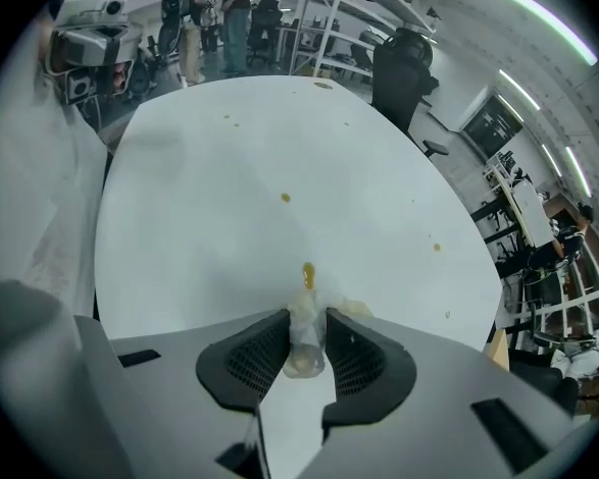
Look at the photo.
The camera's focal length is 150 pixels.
What's the depth of the spot at pixel (441, 322) in this frame (centimeters)?
Answer: 13.3
Is the camera more than 25 cm away from the spot at pixel (244, 300)? (Y/N)
Answer: N
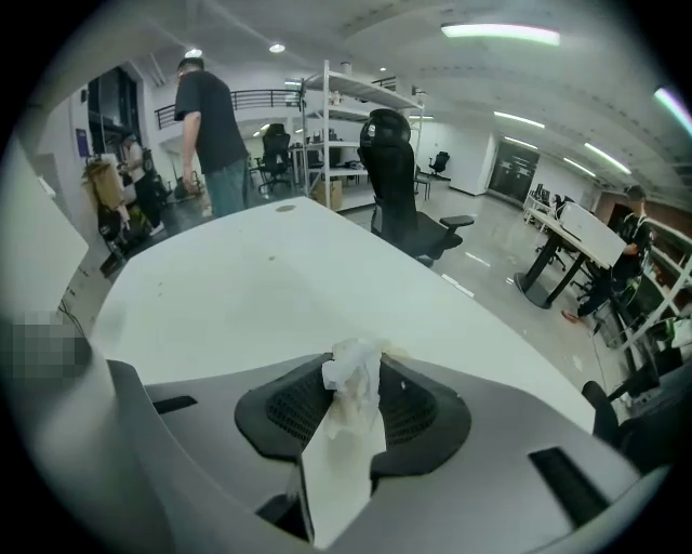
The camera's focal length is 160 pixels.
What's the depth of the spot at pixel (370, 124) in this frame (centimeters)?
Answer: 58.9
Is the camera more than 18 cm away from the spot at pixel (209, 225)? (Y/N)
Answer: Y
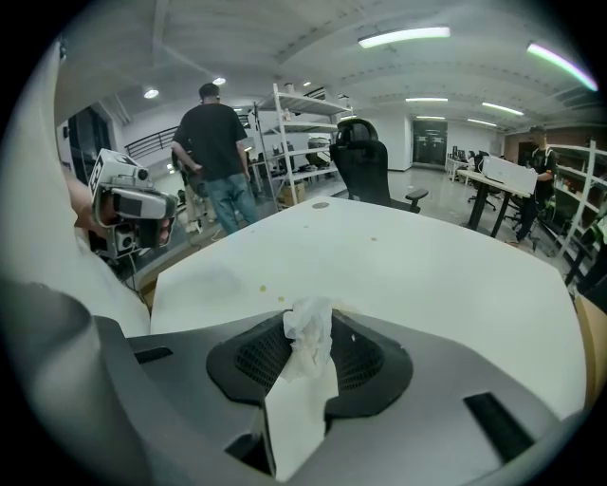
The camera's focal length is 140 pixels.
What's the depth of the spot at pixel (256, 183) in this frame (centimeters)?
Answer: 332.8
Is the camera more than 880 cm away from the spot at pixel (377, 120)? (Y/N)
Answer: N
